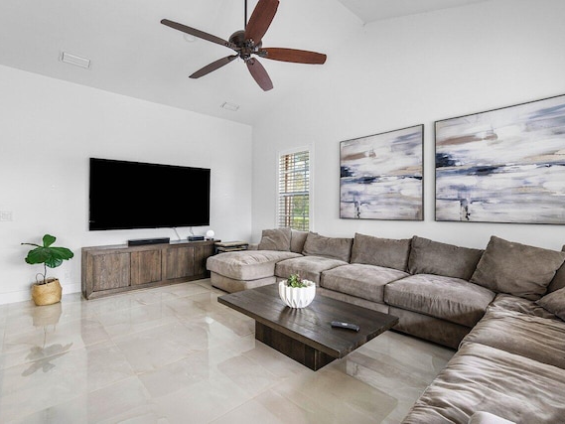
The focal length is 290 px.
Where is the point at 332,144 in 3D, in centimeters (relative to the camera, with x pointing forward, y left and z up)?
(460, -78, 107)

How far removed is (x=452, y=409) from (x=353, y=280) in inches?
78.7

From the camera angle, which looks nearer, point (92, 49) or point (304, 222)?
point (92, 49)

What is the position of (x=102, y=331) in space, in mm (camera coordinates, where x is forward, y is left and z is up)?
(2716, 1744, -1154)

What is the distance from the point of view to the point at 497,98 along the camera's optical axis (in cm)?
305

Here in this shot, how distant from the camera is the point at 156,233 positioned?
4.69m

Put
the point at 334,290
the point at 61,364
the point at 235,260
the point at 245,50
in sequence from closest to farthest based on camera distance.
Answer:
1. the point at 61,364
2. the point at 245,50
3. the point at 334,290
4. the point at 235,260

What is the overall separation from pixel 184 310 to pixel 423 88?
12.9 feet

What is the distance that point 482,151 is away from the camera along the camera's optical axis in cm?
313

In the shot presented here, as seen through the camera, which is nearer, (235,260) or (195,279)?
(235,260)

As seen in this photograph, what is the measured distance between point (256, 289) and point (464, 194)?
98.5 inches

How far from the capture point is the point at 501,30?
302 centimetres

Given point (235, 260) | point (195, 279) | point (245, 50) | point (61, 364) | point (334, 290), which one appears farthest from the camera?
point (195, 279)

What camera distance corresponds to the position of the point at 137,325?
9.42 ft

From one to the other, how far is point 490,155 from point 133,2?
4046mm

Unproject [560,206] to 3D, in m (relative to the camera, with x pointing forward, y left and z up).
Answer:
(2.71, -2.53, 0.05)

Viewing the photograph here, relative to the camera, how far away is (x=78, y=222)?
13.0 ft

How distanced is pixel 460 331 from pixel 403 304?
463mm

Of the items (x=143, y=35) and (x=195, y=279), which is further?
(x=195, y=279)

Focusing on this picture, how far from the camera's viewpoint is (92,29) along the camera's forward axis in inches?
123

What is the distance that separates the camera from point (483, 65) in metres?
3.14

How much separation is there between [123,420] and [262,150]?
4.90 metres

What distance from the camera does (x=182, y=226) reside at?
488cm
